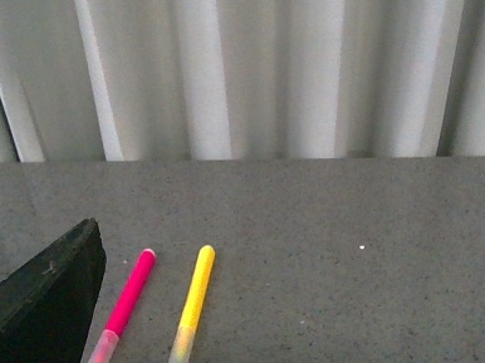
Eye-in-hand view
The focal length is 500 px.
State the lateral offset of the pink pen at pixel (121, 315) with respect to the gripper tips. 127 mm left.
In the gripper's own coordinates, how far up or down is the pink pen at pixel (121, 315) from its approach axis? 287 mm down.
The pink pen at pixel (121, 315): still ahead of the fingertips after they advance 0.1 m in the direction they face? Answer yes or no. Yes.
